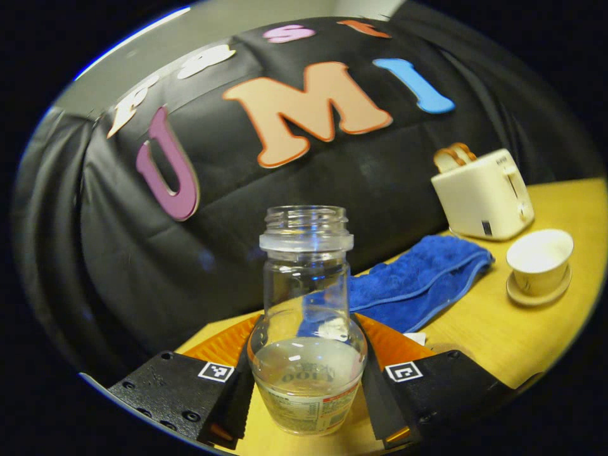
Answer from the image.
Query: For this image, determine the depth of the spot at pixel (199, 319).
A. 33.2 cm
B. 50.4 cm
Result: B
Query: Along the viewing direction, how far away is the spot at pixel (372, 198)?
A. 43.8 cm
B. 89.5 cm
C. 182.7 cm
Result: A
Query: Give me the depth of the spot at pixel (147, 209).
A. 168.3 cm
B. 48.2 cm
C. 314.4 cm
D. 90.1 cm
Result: B
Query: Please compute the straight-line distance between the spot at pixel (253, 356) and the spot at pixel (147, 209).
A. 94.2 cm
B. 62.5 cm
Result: B
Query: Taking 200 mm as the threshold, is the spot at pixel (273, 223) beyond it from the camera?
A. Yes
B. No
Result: B
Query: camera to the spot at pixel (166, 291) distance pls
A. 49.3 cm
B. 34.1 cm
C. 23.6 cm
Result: A
